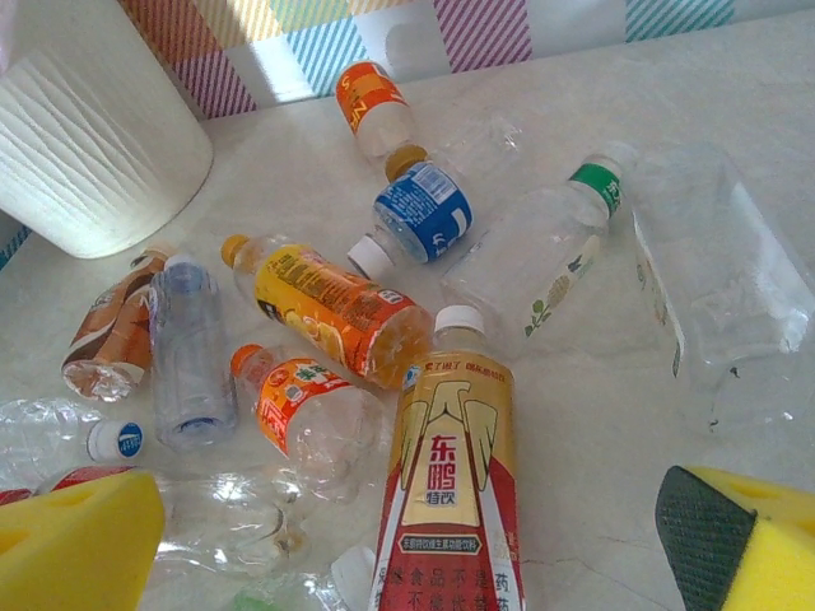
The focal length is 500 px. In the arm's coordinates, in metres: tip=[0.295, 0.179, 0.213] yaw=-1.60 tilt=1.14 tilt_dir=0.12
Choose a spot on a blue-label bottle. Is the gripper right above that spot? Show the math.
Blue-label bottle: pixel (423, 210)
Where the gripper would land: (519, 599)
Gap right in the image ~ -0.033 m
Gap up in the image ~ 0.239 m
Image right, in the arm's axes = (cos(yaw), sin(yaw)) = (cos(-1.60), sin(-1.60)) = (-0.029, -1.000)
Image up, in the arm's axes = (-sin(yaw), cos(yaw)) = (1.000, -0.029)
Move = gap right * image right + gap up * image up = -0.033 * (-0.029, -1.000) + 0.239 * (1.000, -0.029) = (0.240, 0.026) m
Goal = tip + move = (0.295, 0.179) + (0.240, 0.026) = (0.535, 0.205) m
Distance to move = sqrt(0.240**2 + 0.026**2) = 0.241 m
Lined up (within 0.02 m)? 0.241 >= 0.02, so no
